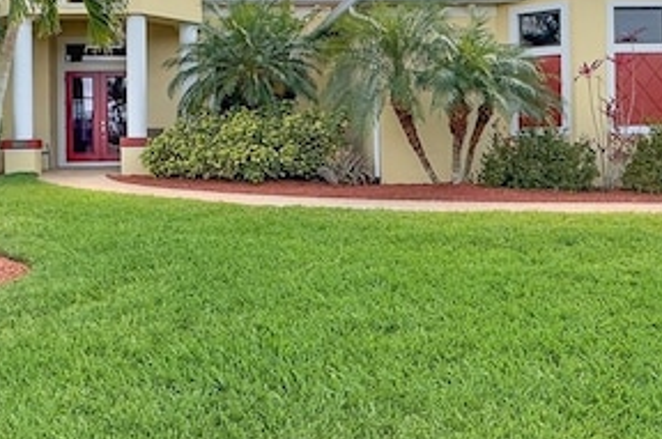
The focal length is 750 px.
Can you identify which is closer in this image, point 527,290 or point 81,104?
point 527,290

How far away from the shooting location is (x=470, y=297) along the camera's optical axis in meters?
6.72

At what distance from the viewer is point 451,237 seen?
30.2 feet

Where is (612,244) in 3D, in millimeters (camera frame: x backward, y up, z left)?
(-8997, -242, -2990)

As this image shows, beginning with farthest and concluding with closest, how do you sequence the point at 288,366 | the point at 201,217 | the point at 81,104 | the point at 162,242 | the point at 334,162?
the point at 81,104 → the point at 334,162 → the point at 201,217 → the point at 162,242 → the point at 288,366

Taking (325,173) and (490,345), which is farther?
(325,173)

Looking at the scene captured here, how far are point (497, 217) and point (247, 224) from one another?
3.36 meters

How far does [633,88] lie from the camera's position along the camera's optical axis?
48.2 ft

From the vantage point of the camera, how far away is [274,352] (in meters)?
5.30

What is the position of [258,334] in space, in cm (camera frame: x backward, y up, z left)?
(-564, -84, 56)

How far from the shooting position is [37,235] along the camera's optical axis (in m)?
9.04

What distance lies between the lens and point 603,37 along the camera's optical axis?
1451cm

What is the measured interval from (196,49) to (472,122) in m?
5.99

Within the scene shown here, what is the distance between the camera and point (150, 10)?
639 inches

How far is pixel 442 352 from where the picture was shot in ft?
17.7

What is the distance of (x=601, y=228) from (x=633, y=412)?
5527 millimetres

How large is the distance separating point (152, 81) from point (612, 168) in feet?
36.8

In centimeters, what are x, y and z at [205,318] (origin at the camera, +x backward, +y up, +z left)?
(-596, -78, 101)

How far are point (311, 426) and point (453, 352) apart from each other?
5.01 ft

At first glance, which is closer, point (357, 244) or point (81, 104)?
point (357, 244)

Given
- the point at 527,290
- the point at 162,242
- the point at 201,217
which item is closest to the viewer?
the point at 527,290

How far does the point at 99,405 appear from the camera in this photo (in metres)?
4.31

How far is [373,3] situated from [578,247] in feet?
24.0
